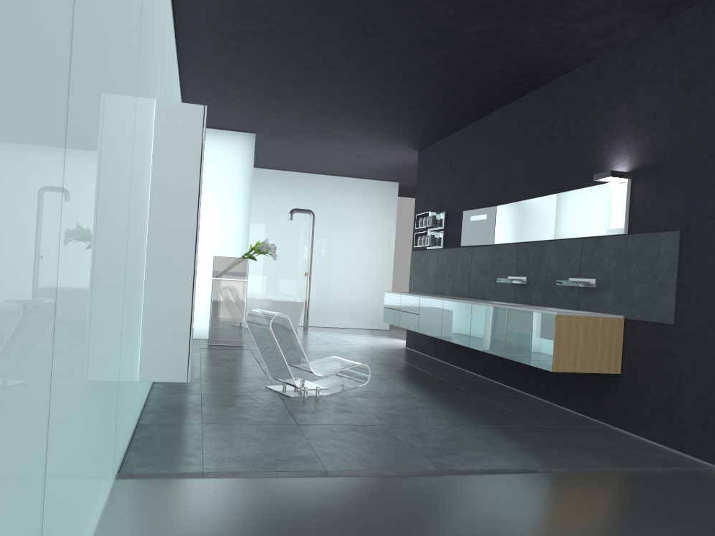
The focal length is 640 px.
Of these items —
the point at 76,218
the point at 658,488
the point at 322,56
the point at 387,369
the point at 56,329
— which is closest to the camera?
the point at 56,329

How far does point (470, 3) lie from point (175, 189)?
10.1 feet

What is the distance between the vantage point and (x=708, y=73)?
17.4 feet

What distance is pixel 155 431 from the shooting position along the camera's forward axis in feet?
16.0

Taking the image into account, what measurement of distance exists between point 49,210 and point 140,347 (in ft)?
11.3

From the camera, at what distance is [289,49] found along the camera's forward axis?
7210mm

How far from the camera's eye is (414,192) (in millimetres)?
18103

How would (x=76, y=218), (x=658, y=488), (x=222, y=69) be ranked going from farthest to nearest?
1. (x=222, y=69)
2. (x=658, y=488)
3. (x=76, y=218)

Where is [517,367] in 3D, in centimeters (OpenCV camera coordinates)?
(202, 125, 805)

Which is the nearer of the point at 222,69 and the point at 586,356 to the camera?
the point at 586,356

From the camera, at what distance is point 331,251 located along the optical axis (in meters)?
15.9

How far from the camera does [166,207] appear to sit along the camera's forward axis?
5043 mm

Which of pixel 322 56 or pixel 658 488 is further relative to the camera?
pixel 322 56

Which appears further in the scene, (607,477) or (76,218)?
(607,477)

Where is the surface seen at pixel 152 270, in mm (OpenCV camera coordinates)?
(-1611, 20, 5018)

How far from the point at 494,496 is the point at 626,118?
4135 millimetres

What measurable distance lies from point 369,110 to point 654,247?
507 centimetres

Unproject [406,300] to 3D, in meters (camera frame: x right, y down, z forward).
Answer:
(0.78, 0.51, 10.11)

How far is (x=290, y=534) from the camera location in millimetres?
3152

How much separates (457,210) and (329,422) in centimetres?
557

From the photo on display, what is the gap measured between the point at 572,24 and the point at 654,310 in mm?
2766

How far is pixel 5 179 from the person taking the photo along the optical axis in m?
1.35

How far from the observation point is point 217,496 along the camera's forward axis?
3619mm
